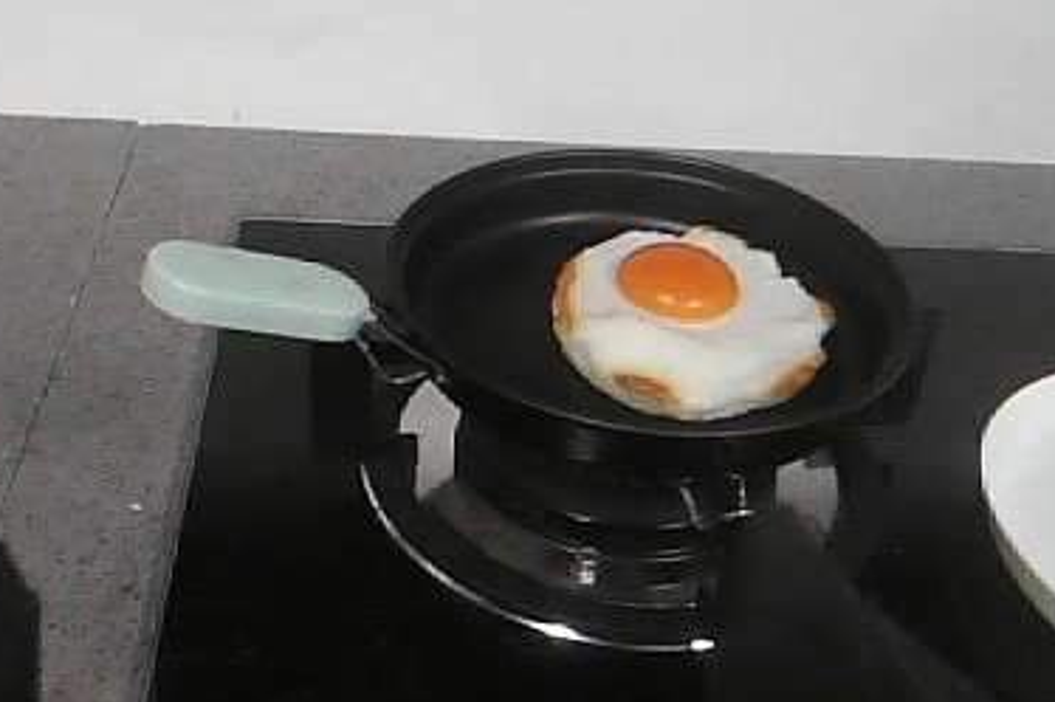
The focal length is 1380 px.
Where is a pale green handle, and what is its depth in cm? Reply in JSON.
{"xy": [218, 286], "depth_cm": 37.1}
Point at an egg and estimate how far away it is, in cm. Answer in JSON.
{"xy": [686, 325], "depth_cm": 43.8}
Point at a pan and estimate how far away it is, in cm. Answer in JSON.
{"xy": [475, 255], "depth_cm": 47.8}
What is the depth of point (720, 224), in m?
0.495
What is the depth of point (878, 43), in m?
0.691
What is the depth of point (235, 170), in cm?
67.2
